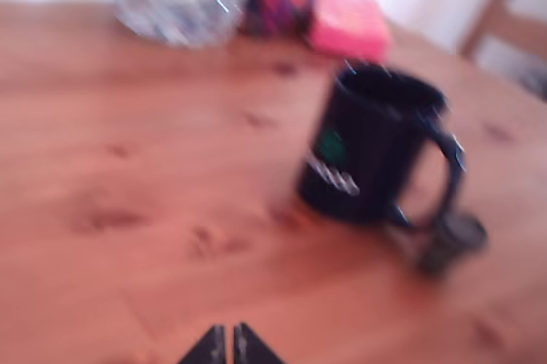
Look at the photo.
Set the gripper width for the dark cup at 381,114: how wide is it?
102 mm
